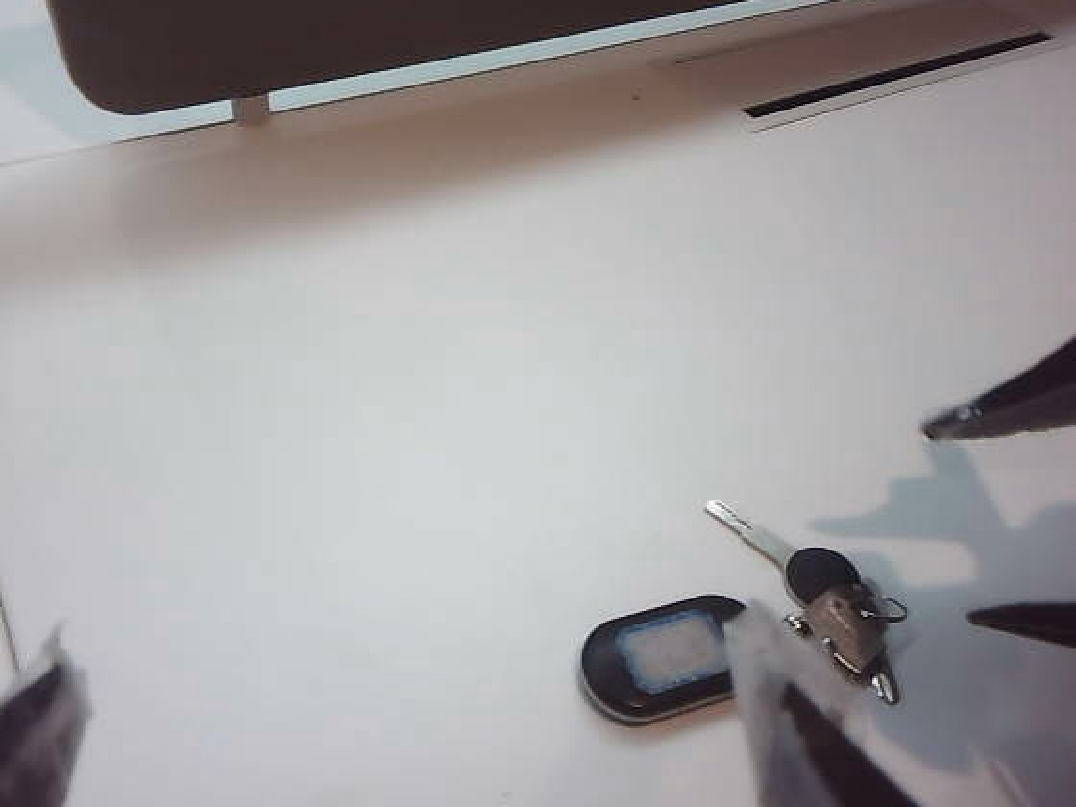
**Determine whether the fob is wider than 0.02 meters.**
Yes

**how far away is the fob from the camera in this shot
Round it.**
I'd say 0.30 meters.

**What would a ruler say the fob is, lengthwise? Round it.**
close to 0.05 meters

